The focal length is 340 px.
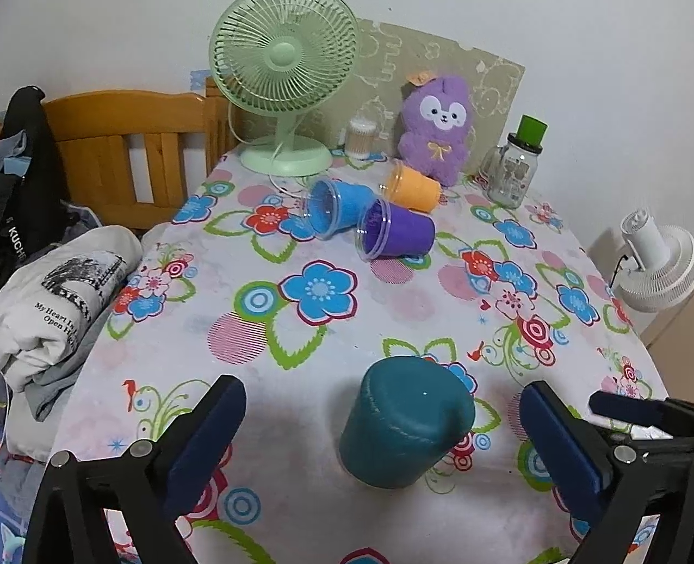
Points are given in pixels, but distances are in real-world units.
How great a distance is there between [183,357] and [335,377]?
140 mm

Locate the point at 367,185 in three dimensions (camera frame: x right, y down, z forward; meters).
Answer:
(0.035, -0.169, 0.567)

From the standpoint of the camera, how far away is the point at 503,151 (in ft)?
1.81

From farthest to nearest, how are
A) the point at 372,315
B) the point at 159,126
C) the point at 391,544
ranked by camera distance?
the point at 159,126 > the point at 372,315 > the point at 391,544

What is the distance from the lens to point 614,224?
75.9cm

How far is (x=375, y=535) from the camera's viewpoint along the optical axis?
185 millimetres

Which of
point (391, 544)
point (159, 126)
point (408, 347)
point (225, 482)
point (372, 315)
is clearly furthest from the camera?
point (159, 126)

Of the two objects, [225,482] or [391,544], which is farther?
[225,482]

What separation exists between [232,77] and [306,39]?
119 millimetres

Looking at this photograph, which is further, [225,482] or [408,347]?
[408,347]

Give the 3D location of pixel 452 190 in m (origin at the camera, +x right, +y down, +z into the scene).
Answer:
(0.203, -0.180, 0.611)

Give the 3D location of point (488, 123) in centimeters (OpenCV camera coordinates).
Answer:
(30.0, -34.7, 62.0)

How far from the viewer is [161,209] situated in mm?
741

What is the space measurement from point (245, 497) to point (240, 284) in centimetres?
21.8

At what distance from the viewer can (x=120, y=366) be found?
248mm

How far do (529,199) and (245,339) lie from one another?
67.5cm

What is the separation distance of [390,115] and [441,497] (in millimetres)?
661

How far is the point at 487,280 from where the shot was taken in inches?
16.22

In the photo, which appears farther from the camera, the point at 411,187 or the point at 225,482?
the point at 411,187

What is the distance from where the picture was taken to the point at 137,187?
2.367 feet

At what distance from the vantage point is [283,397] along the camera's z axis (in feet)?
0.86

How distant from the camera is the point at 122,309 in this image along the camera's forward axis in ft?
0.96

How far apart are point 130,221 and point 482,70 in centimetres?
92.3
